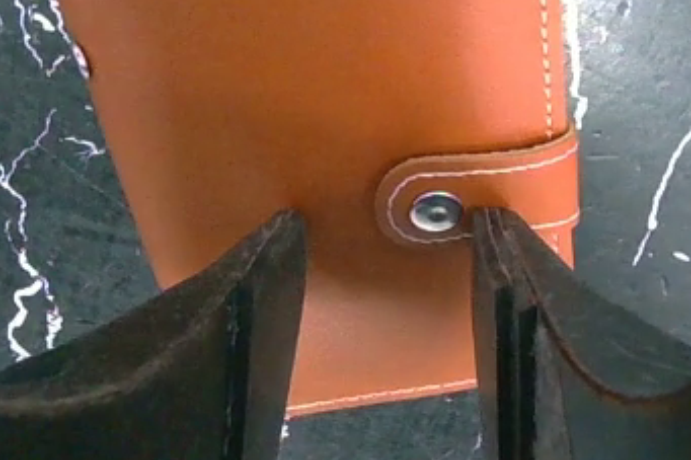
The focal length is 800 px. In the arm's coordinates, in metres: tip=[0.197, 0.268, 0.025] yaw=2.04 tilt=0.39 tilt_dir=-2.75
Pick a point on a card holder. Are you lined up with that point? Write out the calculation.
Card holder: pixel (359, 75)
Going straight down, the gripper lands at: (387, 222)
Offset right in the picture ~ -0.004 m
Offset up in the picture ~ 0.031 m
Picture right, in the arm's axes = (cos(yaw), sin(yaw)) = (cos(2.04), sin(2.04)) = (-0.452, 0.892)
Picture up, in the arm's axes = (-sin(yaw), cos(yaw)) = (-0.892, -0.452)
Move = offset right * picture right + offset up * picture up = -0.004 * (-0.452, 0.892) + 0.031 * (-0.892, -0.452) = (-0.026, -0.018) m
New position = tip + move = (0.197, 0.268) + (-0.026, -0.018) = (0.171, 0.250) m
Distance to move = sqrt((-0.026)**2 + (-0.018)**2) = 0.032 m
Lined up (within 0.02 m)? 0.032 >= 0.02, so no
